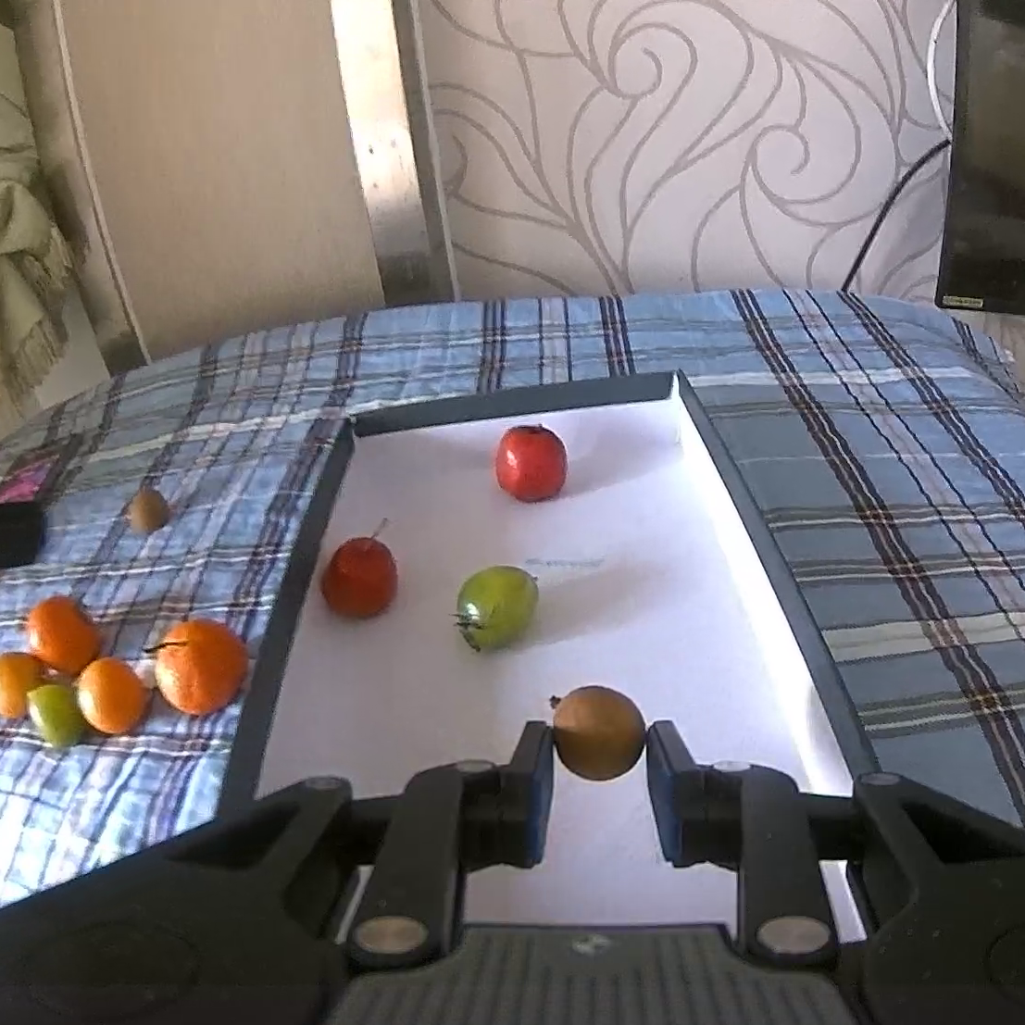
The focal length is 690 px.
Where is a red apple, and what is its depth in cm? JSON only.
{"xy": [529, 457], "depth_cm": 30.6}
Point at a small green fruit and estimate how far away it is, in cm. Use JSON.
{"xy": [498, 599], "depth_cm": 23.9}
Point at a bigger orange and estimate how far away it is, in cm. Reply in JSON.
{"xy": [200, 657], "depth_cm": 23.2}
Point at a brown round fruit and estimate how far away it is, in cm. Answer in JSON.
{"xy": [595, 725], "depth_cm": 13.2}
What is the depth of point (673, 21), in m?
0.45
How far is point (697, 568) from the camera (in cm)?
27.8
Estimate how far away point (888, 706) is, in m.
0.22
